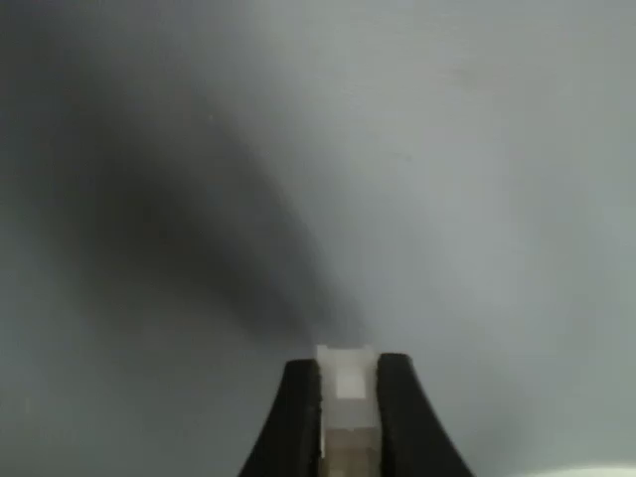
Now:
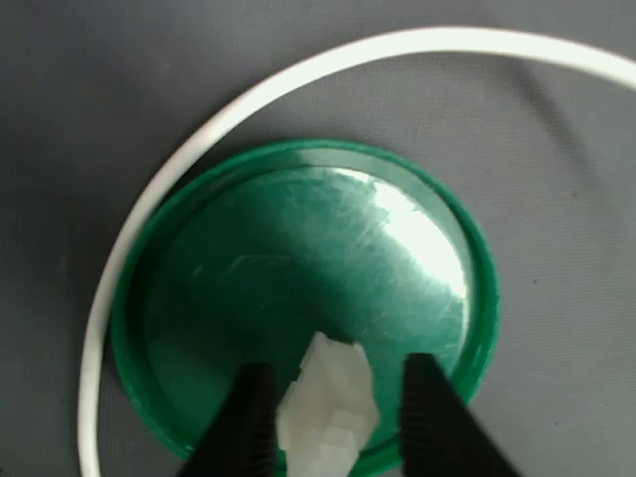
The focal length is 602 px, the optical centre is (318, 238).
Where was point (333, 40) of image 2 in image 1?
out of view
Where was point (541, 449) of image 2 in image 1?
out of view
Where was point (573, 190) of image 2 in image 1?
out of view
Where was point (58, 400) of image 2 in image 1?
out of view
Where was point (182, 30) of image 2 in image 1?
out of view
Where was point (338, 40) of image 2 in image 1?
out of view
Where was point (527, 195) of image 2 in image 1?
out of view
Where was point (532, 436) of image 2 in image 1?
out of view
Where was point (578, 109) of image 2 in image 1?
out of view
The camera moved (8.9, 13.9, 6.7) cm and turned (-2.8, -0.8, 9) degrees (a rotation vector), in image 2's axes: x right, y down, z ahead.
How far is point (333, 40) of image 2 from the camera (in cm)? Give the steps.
Match in image 1: out of view, so can't triangulate
Depth ≈ 12.4 cm
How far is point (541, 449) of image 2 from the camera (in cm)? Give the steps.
Match in image 1: out of view, so can't triangulate
Depth ≈ 16.6 cm
